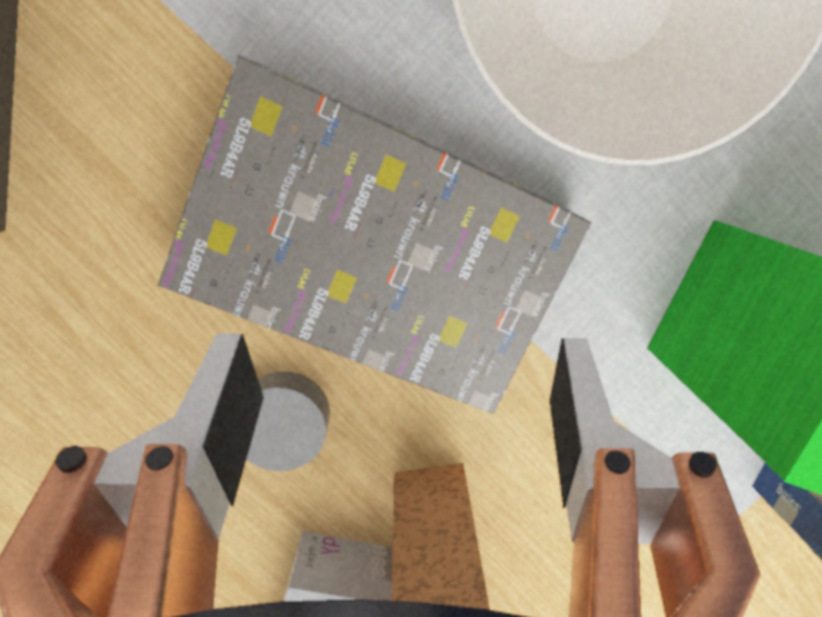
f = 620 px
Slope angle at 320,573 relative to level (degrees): 90
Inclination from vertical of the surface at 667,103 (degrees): 34
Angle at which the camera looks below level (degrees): 72
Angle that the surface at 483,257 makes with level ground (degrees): 0
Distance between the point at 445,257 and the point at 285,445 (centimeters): 13.0
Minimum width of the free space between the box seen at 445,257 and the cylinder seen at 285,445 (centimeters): 3.2
